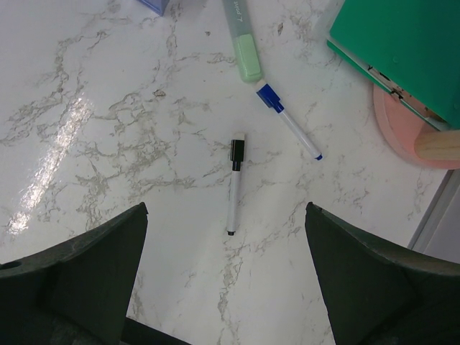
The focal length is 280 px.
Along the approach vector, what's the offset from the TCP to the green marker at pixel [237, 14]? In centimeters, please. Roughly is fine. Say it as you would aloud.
twenty-three centimetres
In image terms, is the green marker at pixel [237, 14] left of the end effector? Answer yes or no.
no
